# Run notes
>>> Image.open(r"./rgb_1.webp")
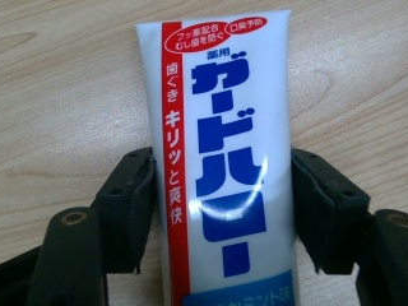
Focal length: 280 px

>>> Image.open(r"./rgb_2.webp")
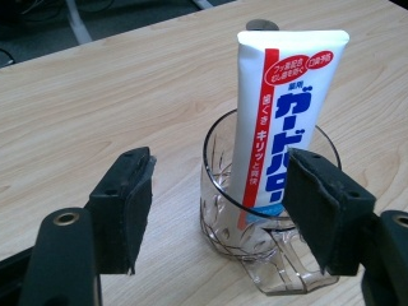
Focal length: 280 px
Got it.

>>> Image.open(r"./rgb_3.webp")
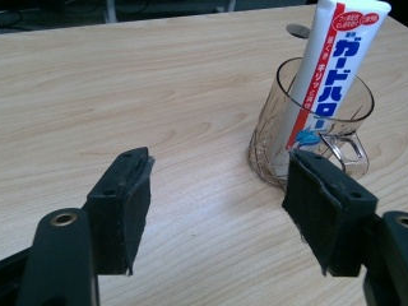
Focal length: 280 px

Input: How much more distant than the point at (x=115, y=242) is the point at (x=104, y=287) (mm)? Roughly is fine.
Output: 126 millimeters
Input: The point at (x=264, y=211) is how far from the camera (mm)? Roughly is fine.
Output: 259 millimeters
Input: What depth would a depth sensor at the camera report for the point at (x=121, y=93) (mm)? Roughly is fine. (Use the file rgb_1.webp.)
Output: 116 millimeters
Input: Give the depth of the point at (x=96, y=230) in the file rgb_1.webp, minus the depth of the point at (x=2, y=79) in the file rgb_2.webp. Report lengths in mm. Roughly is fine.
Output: -259 millimeters
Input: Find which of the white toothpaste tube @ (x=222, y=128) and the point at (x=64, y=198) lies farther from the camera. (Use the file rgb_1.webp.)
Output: the point at (x=64, y=198)
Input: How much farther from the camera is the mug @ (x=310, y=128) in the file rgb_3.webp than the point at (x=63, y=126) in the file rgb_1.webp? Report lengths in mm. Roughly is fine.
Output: 93 millimeters
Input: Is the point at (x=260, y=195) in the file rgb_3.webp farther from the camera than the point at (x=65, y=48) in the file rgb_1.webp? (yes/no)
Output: yes
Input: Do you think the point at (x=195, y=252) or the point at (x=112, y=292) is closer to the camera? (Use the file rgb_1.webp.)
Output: the point at (x=195, y=252)
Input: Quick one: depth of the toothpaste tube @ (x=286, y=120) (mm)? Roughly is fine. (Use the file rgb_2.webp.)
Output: 150 millimeters
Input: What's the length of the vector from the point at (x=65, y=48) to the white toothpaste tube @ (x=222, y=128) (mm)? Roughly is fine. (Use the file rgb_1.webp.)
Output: 83 millimeters
